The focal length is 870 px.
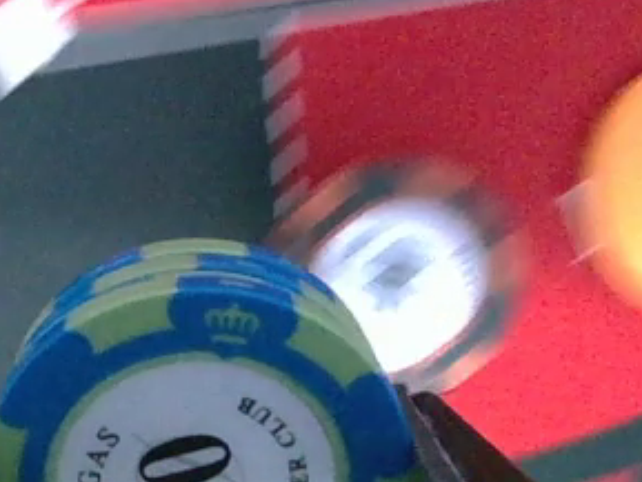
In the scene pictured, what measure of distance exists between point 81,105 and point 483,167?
2.87 inches

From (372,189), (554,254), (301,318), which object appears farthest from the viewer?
(554,254)

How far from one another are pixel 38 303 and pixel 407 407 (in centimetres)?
9.0

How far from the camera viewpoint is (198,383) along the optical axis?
77mm

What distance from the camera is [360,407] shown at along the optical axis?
8.0 centimetres

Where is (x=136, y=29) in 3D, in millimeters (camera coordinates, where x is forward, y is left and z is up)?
(146, 32, 37)

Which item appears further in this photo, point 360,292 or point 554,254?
point 554,254

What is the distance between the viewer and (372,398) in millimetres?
80

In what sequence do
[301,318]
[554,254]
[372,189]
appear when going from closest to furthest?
1. [301,318]
2. [372,189]
3. [554,254]

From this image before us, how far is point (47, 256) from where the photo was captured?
6.02 inches

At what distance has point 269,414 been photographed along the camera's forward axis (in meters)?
0.08

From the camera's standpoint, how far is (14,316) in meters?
0.15

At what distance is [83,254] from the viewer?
0.505 feet

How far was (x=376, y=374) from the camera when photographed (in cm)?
8.0

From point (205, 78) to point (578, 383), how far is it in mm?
89

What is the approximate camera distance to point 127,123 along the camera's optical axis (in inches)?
5.90

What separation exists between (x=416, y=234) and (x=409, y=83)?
29 millimetres

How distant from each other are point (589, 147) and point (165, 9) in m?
0.08

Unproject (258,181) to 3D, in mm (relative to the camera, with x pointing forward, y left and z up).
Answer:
(156, 11, 11)

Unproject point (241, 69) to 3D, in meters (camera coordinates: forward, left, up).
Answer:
(0.151, 0.014, 0.030)

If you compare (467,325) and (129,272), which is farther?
(467,325)

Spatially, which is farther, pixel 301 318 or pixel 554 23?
pixel 554 23
